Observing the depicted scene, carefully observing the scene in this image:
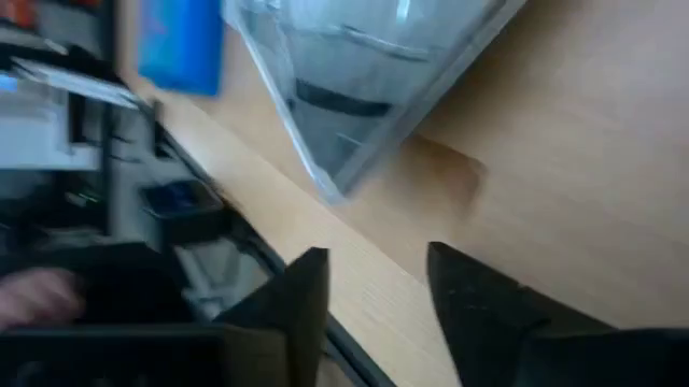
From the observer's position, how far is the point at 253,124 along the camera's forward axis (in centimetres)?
21.4

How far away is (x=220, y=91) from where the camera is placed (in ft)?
0.819

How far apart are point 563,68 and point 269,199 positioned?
156mm

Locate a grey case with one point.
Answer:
[355,75]

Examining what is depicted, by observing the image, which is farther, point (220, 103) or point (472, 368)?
point (220, 103)

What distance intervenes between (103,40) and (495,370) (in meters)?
0.631

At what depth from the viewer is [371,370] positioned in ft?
0.481

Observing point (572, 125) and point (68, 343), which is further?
point (572, 125)

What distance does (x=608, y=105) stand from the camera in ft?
0.271

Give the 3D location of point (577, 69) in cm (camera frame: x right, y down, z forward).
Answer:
(5.7, -3.1, 8.7)

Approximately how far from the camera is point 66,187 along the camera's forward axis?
0.575 meters

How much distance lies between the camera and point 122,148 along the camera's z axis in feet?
1.749

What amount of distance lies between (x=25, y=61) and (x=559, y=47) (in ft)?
1.987

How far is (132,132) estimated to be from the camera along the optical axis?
469 millimetres

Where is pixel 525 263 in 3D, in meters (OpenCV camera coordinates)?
(0.050, 0.020, 0.098)

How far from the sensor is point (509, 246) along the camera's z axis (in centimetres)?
10.2

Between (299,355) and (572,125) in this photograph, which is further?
(572,125)

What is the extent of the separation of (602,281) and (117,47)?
62.7 centimetres
